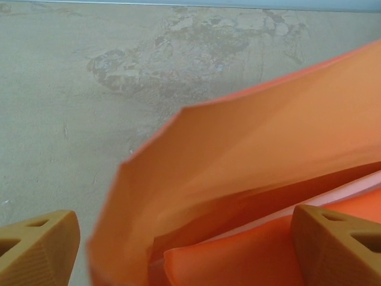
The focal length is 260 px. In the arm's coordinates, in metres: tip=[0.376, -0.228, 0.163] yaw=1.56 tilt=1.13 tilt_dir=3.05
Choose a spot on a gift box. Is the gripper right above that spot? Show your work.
Gift box: at (357, 189)
Going straight down, the gripper lands at: (149, 277)
Offset right in the picture: about 0.072 m
Offset up in the picture: about 0.014 m
Picture right, in the arm's axes = (cos(yaw), sin(yaw)) = (cos(1.56), sin(1.56)) = (0.011, 1.000)
Picture up, in the arm's axes = (-sin(yaw), cos(yaw)) = (-1.000, 0.011)
Move = offset right * picture right + offset up * picture up = 0.072 * (0.011, 1.000) + 0.014 * (-1.000, 0.011) = (-0.013, 0.072) m
Goal = tip + move = (0.376, -0.228) + (-0.013, 0.072) = (0.363, -0.156) m
Length of the move = sqrt((-0.013)^2 + 0.072^2) = 0.073 m
Lined up (within 0.02 m)? 0.073 >= 0.02, so no
